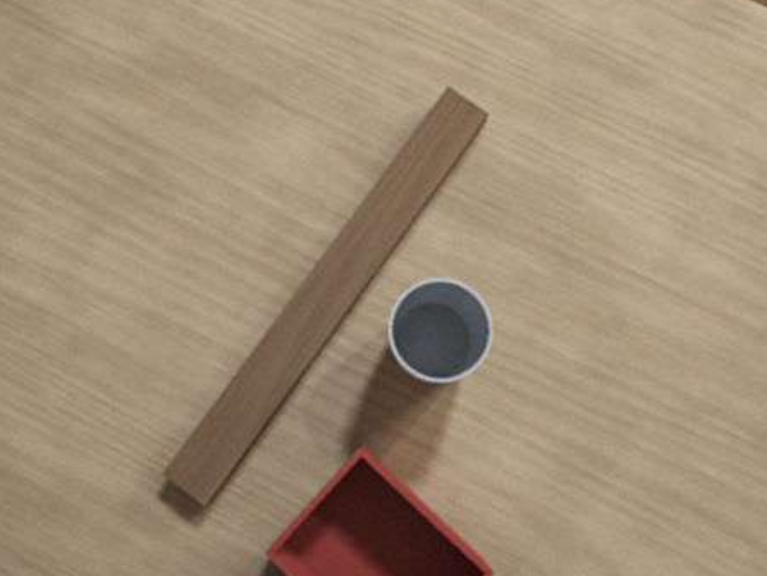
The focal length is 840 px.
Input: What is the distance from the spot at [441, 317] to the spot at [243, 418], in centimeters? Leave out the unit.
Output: 12.9
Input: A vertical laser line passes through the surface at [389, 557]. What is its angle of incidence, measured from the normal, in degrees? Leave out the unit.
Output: 0
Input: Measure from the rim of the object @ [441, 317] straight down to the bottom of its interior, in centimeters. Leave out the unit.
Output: 6.3
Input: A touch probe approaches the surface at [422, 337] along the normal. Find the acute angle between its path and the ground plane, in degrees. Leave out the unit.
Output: 90
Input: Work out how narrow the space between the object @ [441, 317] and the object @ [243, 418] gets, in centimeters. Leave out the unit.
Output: 2.6
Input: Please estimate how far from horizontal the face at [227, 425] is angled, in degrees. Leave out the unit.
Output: 0
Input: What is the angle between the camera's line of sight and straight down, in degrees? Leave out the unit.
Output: 9
